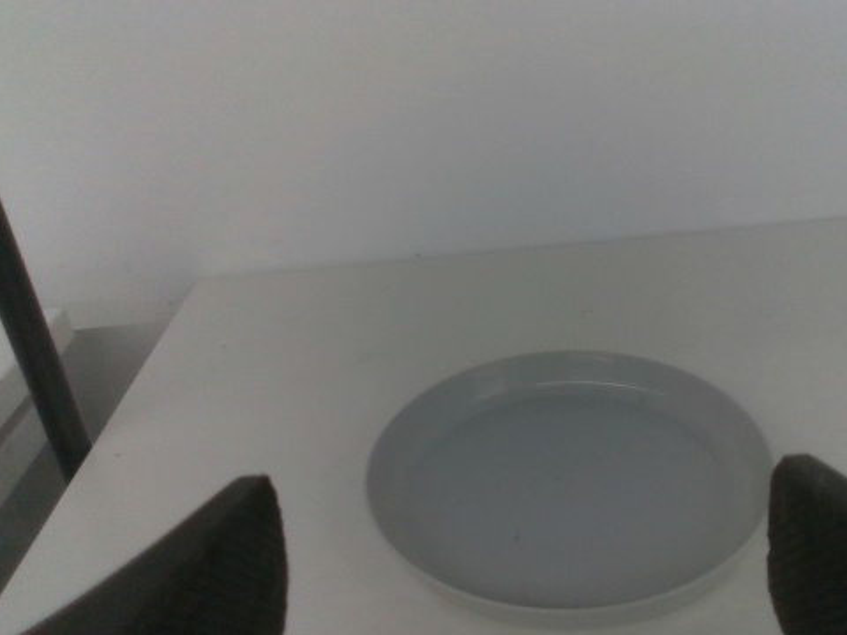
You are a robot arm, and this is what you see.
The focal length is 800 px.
**Question:** If the gripper moves 70cm in the direction it points, is it still short of the dark pole, or not?
[A] No
[B] Yes
**Answer:** A

**Question:** Report the distance the grey-blue bowl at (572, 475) lies ahead of the fingertips along the gripper's heading.
[A] 12.7cm
[B] 23.1cm
**Answer:** B

**Question:** I'm aiming for the grey-blue bowl: left or right from here?
[A] right
[B] left
**Answer:** A

**Question:** quick check: the dark pole left or right of the tool tip
[A] left
[B] right
**Answer:** A

